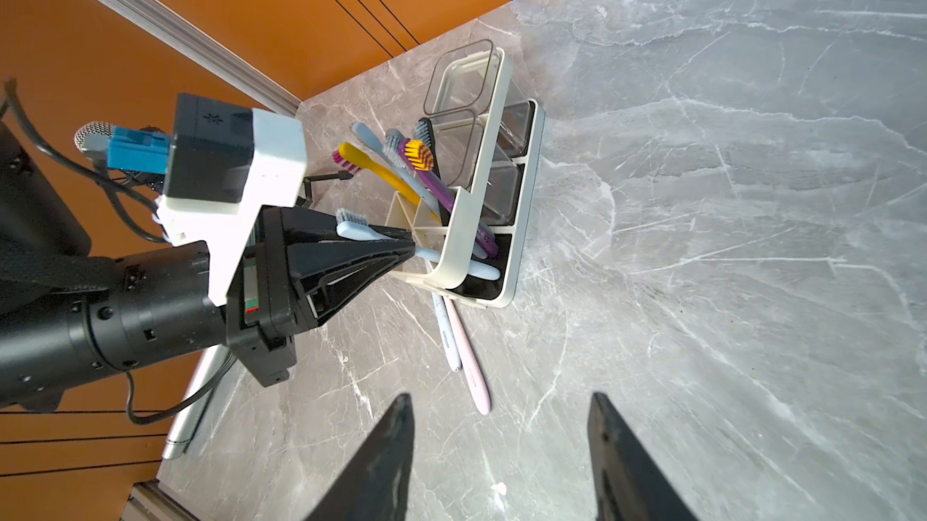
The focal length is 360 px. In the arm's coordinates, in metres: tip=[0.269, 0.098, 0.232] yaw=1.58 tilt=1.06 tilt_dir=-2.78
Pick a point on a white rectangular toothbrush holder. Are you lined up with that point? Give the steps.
White rectangular toothbrush holder: at (470, 229)
Spot straight below the gripper: (659, 417)
Gap right in the image ~ -0.104 m
Gap up in the image ~ 0.125 m
Image right, in the arm's axes = (cos(yaw), sin(yaw)) = (cos(1.58), sin(1.58)) = (-0.009, 1.000)
Image up, in the arm's axes = (-sin(yaw), cos(yaw)) = (-1.000, -0.009)
Move = gap right * image right + gap up * image up = -0.104 * (-0.009, 1.000) + 0.125 * (-1.000, -0.009) = (-0.124, -0.105) m
Goal = tip + move = (0.269, 0.098) + (-0.124, -0.105) = (0.145, -0.007) m
Length of the move = sqrt((-0.124)**2 + (-0.105)**2) = 0.162 m
Lined up (within 0.02 m)? 0.162 >= 0.02, so no
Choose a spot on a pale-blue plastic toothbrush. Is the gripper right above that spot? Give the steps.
Pale-blue plastic toothbrush: at (354, 229)
Spot straight below the gripper: (659, 417)
Gap right in the image ~ -0.127 m
Gap up in the image ~ 0.093 m
Image right, in the arm's axes = (cos(yaw), sin(yaw)) = (cos(1.58), sin(1.58)) = (-0.009, 1.000)
Image up, in the arm's axes = (-sin(yaw), cos(yaw)) = (-1.000, -0.009)
Move = gap right * image right + gap up * image up = -0.127 * (-0.009, 1.000) + 0.093 * (-1.000, -0.009) = (-0.092, -0.128) m
Goal = tip + move = (0.269, 0.098) + (-0.092, -0.128) = (0.177, -0.030) m
Length of the move = sqrt((-0.092)**2 + (-0.128)**2) = 0.158 m
Lined up (within 0.02 m)? 0.158 >= 0.02, so no
